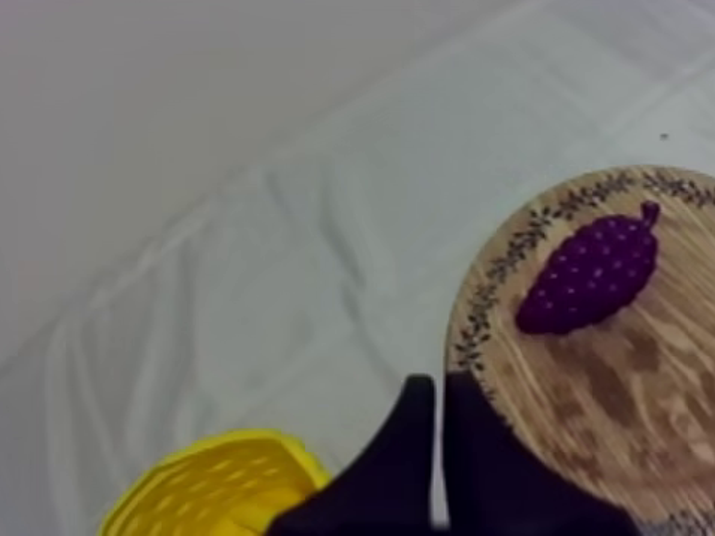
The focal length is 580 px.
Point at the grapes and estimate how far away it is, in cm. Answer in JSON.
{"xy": [591, 273], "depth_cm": 42.6}
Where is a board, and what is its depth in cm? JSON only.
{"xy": [702, 407], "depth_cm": 39.0}
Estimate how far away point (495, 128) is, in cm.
57.0
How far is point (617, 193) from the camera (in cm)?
49.1
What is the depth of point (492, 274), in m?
0.483
